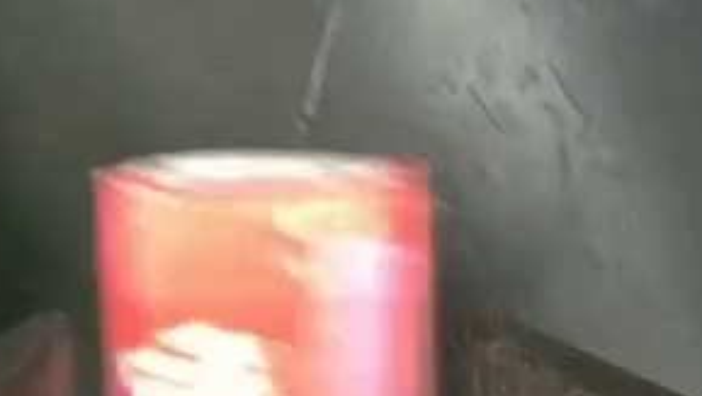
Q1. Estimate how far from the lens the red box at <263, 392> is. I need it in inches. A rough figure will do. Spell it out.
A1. four inches

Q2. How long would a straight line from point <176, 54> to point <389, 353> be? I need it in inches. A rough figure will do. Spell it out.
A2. six inches

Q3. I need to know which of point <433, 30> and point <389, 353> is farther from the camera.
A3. point <433, 30>

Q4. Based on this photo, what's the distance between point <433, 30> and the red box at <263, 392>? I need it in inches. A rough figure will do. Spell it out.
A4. six inches

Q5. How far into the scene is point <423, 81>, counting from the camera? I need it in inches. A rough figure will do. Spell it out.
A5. nine inches

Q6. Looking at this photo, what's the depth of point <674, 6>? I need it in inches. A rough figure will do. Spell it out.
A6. nine inches

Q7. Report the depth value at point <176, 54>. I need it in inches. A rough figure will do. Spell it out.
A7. nine inches

